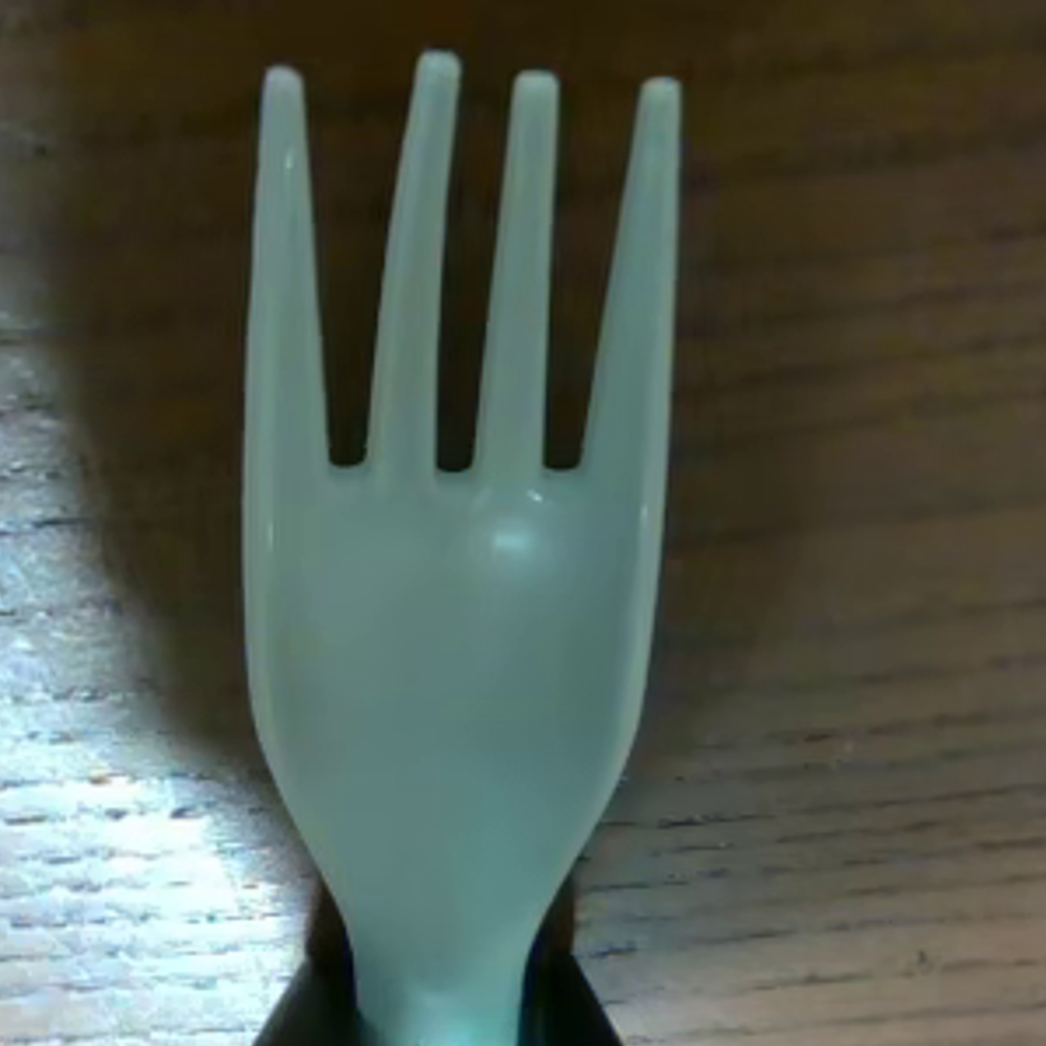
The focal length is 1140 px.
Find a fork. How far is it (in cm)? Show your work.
Position in the image: (453, 589)
Opposite edges: (248, 649), (643, 665)
Apparent size = sqrt((643 - 248)**2 + (665 - 649)**2) = 395 px
True size ~ 2.6 cm
Depth = focal length * true size / apparent size = 1140 * 2.6 / 395 = 7.5 cm
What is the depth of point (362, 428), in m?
0.069
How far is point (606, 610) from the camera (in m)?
0.072
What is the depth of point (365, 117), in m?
0.060
